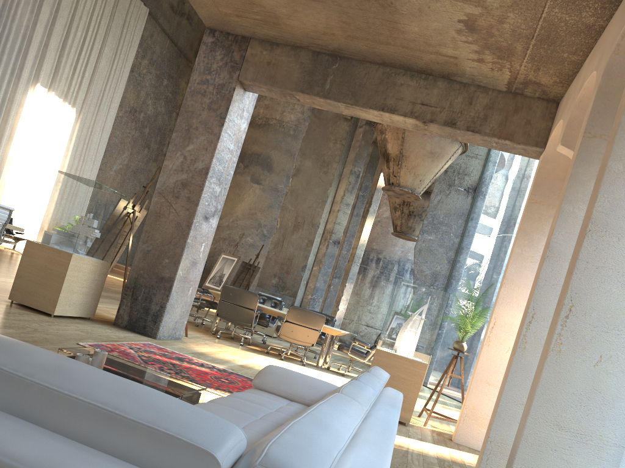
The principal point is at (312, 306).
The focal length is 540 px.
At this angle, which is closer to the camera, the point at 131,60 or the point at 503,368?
the point at 503,368

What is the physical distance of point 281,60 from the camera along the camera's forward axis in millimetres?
6416

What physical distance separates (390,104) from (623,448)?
4.54 m

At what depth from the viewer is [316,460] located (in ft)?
3.01

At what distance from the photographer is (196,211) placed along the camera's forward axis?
652cm

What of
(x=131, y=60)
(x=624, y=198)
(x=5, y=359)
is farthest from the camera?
(x=131, y=60)

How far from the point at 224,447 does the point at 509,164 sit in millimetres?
48694

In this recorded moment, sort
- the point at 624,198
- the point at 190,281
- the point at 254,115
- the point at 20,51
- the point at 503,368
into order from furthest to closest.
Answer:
the point at 254,115 > the point at 20,51 > the point at 190,281 > the point at 503,368 > the point at 624,198

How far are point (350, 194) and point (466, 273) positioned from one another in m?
31.6

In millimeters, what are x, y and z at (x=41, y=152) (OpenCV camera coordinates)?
(-7629, -4358, 15116)

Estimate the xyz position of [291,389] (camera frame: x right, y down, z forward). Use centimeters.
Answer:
(-13, 51, 325)

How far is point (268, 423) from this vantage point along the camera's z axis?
98.2 inches

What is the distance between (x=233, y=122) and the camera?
22.1 feet

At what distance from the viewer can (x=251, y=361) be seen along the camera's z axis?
719 cm

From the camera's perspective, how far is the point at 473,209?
24.1 m

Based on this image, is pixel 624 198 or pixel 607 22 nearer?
pixel 624 198

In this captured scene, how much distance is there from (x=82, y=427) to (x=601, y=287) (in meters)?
2.89

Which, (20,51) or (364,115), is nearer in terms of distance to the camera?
(364,115)

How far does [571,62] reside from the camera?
5002mm

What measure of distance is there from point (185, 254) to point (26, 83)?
35.1ft

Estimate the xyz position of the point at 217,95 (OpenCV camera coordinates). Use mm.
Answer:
(-1159, -2582, 6552)

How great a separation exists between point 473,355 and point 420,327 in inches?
313

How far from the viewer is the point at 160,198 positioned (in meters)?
6.61
